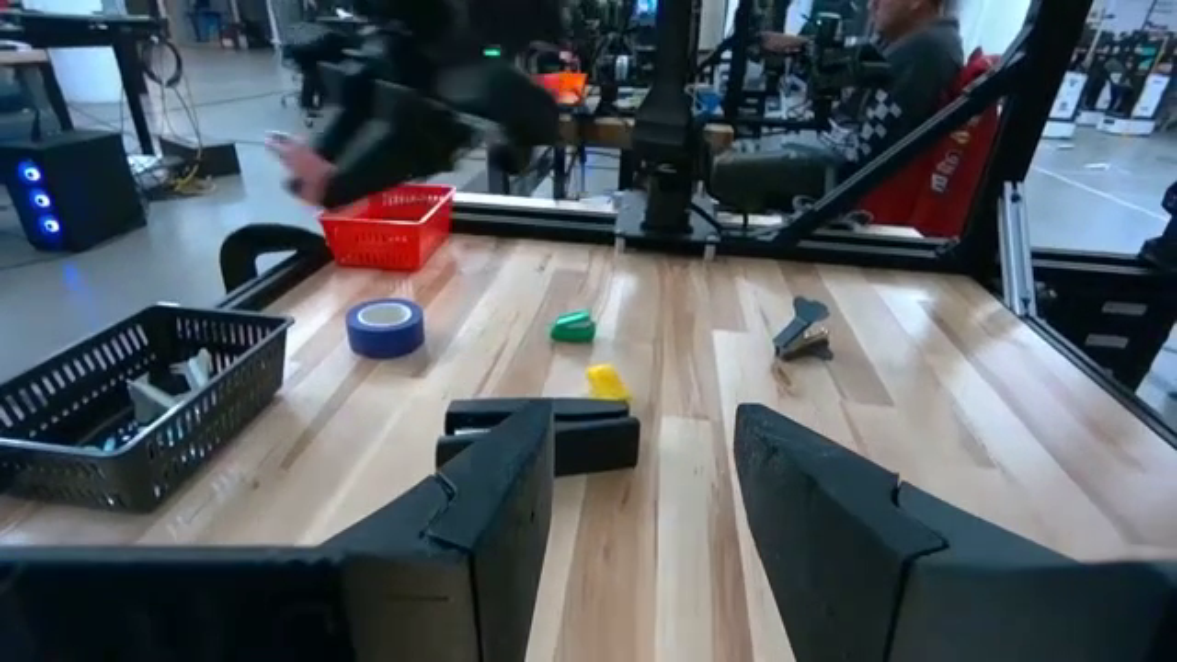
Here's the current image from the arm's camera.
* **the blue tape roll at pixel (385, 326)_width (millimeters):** 60
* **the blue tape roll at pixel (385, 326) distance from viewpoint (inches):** 18.7
